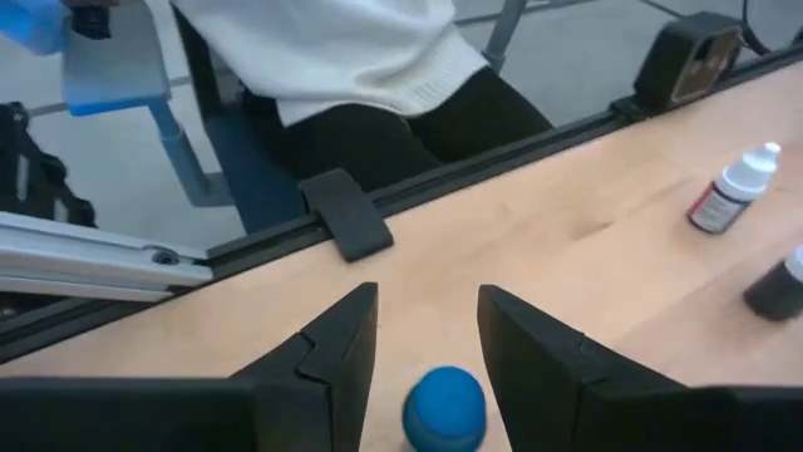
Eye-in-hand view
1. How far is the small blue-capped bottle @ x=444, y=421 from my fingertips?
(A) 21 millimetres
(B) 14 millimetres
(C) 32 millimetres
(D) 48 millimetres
(C)
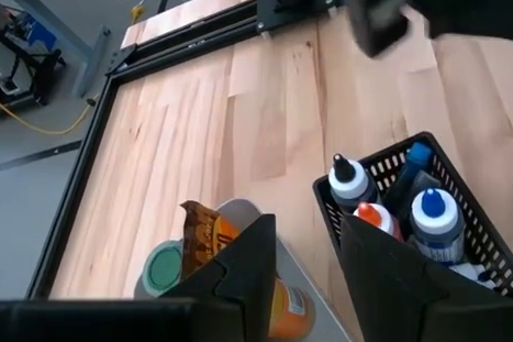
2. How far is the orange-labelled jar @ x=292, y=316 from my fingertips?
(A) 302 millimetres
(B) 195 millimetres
(B)
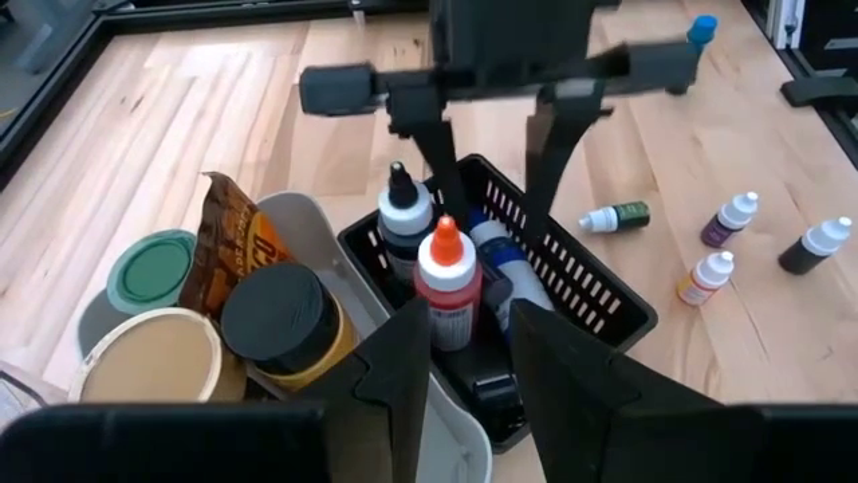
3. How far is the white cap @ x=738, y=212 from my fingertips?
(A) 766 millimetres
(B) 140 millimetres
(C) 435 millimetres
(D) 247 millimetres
(D)
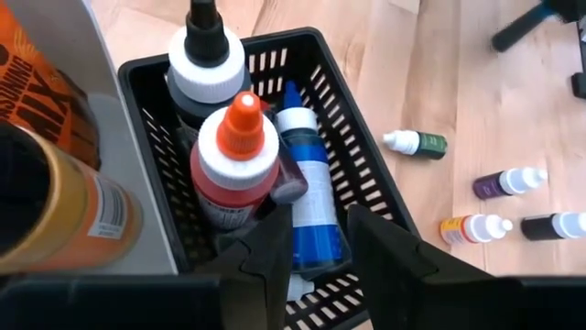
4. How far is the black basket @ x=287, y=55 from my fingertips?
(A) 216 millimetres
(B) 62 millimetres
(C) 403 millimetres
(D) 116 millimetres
(D)
